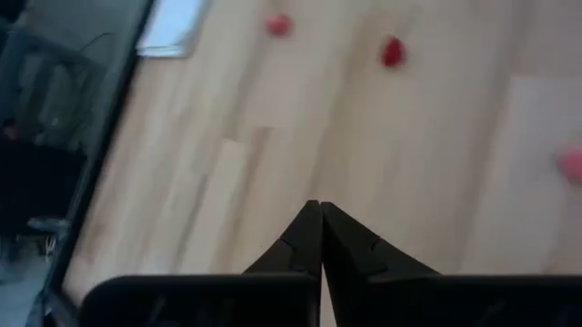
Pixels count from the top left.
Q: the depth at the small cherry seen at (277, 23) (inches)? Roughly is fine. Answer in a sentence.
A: From where the picture was taken, the small cherry seen at (277, 23) is about 14 inches away.
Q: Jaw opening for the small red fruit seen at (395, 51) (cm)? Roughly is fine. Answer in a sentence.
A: The small red fruit seen at (395, 51) is roughly 2 centimeters across.
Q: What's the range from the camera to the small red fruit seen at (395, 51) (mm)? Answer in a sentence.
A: The distance between the lens and the small red fruit seen at (395, 51) is 264 millimeters.
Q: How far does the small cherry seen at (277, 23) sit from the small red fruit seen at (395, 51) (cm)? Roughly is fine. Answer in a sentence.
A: The distance of the small red fruit seen at (395, 51) from the small cherry seen at (277, 23) is about 15 centimeters.
